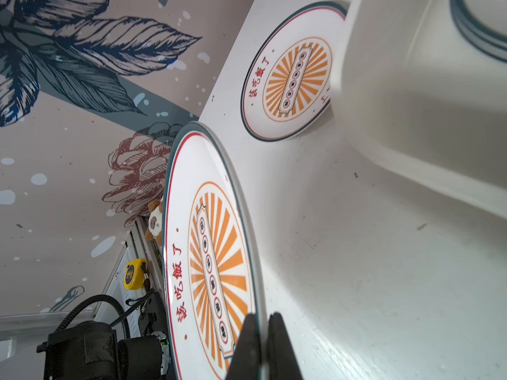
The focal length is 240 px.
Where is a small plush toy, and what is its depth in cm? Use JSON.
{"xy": [154, 232], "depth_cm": 44.0}
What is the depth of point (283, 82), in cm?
34.1
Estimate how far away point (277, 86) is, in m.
0.348
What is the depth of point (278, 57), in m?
0.360
